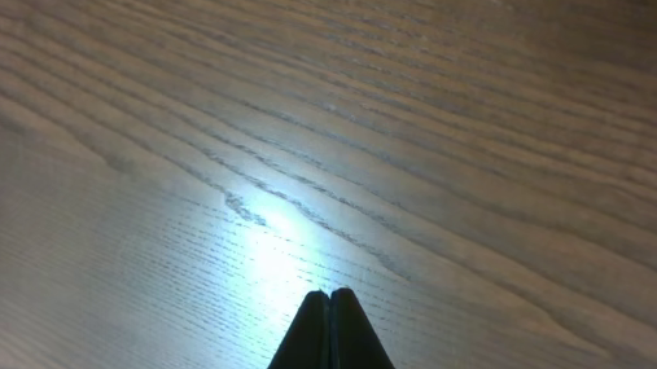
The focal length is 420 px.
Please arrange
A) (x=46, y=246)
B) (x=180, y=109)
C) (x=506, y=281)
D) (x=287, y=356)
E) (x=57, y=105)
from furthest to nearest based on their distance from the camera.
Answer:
(x=46, y=246) → (x=57, y=105) → (x=180, y=109) → (x=506, y=281) → (x=287, y=356)

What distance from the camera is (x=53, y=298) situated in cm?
29.5

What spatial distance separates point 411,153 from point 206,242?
0.130m

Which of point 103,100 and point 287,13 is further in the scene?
point 103,100

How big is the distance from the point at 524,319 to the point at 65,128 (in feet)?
0.925

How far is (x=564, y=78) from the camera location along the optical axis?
18.0cm

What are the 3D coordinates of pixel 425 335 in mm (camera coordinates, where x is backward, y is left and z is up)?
(-229, -52, -81)

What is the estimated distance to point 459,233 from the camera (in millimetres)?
209

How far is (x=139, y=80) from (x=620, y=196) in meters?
0.248

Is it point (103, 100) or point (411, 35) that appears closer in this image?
point (411, 35)

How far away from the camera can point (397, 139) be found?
0.672ft

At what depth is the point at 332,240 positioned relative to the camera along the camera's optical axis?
8.97 inches

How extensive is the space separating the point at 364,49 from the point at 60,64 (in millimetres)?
182

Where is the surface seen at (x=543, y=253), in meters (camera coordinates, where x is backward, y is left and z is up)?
(-0.202, -0.102, -0.033)

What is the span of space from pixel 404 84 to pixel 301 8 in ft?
0.204

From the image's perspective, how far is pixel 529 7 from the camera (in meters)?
0.176

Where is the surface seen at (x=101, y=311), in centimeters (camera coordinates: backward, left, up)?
(-28.6, 15.4, -8.6)

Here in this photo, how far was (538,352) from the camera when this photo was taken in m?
0.215

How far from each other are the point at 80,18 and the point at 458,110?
0.212 meters

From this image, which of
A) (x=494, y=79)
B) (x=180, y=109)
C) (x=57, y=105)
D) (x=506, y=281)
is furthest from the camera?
(x=57, y=105)

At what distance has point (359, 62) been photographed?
0.655ft

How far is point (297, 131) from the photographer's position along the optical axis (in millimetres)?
216

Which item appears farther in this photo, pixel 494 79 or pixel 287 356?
pixel 494 79
